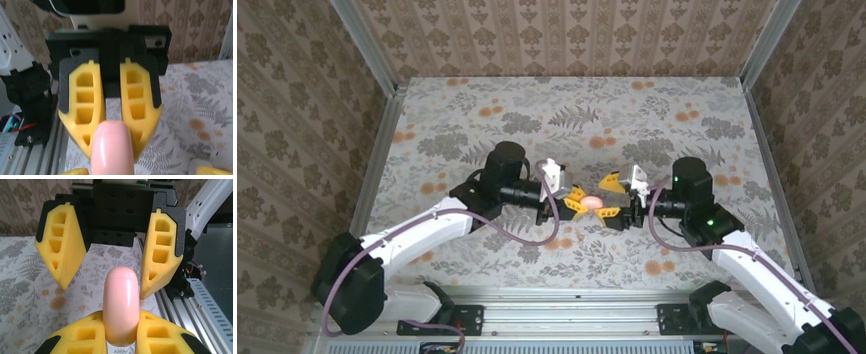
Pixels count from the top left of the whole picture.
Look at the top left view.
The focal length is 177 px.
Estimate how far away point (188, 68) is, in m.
0.706
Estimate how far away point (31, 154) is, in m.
0.385
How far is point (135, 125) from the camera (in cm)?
10.8
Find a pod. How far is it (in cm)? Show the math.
Pixel: (113, 165)
Edge pixels: (91, 169), (133, 168)
Span in pixels = √((133 - 91)² + (169 - 168)²) = 42 px
Real span ≈ 2.0 cm
Distance from the camera = focal length · real span / span in pixels = 177 · 2.0 / 42 = 8.4 cm
